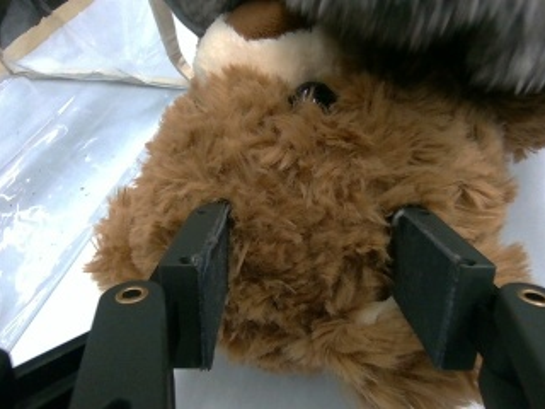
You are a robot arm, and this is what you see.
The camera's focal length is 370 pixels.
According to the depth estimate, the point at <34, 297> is 200 millimeters from the camera.
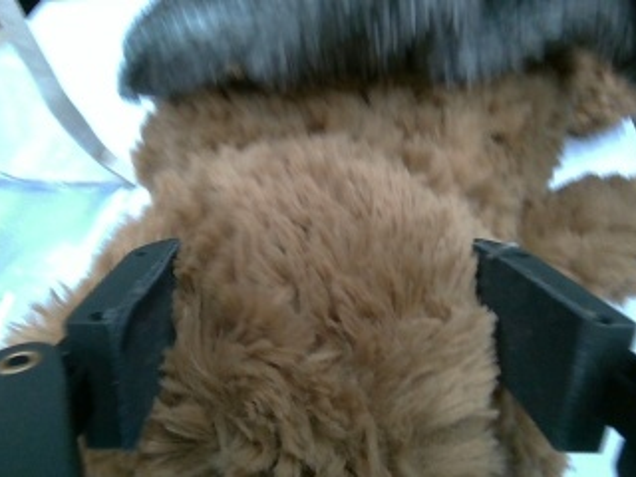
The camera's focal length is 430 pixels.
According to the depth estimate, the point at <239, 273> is 91 millimeters from the camera.
